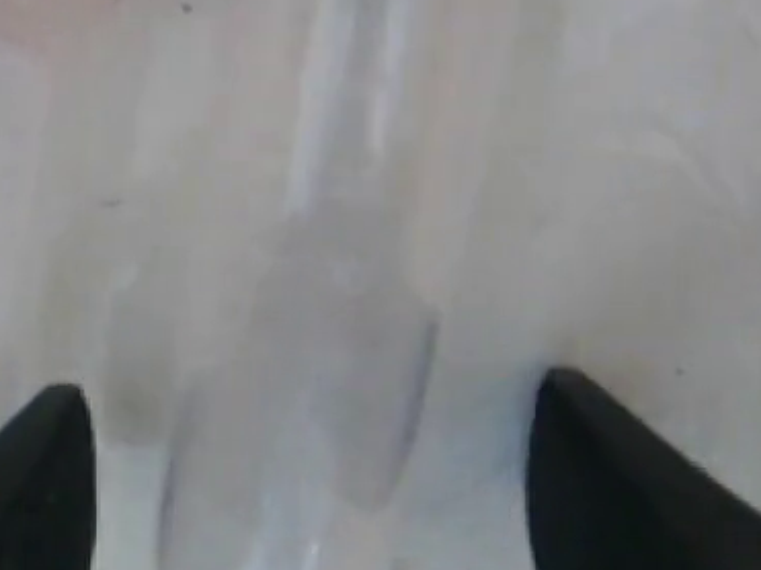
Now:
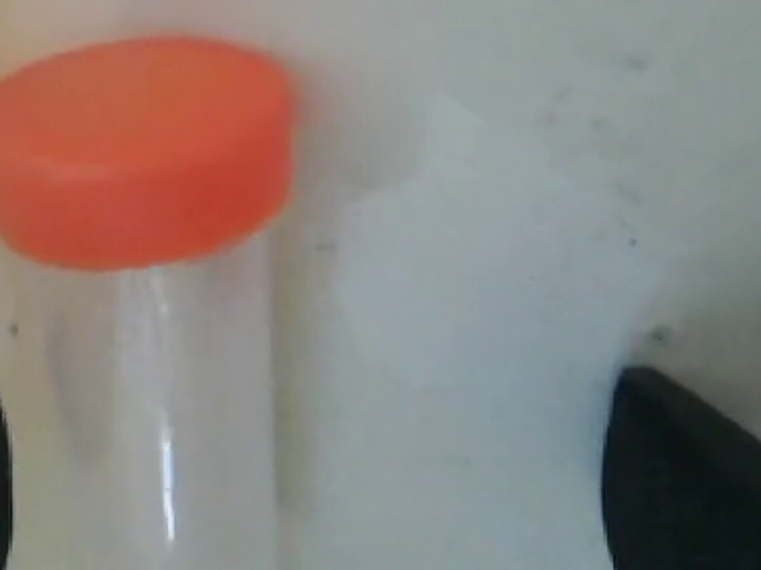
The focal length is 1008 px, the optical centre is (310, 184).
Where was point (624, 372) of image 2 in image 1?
on the gripper
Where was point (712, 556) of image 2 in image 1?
on the gripper
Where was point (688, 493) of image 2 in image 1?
on the gripper
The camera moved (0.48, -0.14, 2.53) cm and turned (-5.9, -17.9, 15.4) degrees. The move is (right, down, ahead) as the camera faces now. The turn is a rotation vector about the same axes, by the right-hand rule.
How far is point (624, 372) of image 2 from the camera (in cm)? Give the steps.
In image 1: it moves with the camera, so can't triangulate
Depth ~ 11.3 cm
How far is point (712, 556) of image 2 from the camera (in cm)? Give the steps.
In image 1: it moves with the camera, so can't triangulate
Depth ~ 8.6 cm
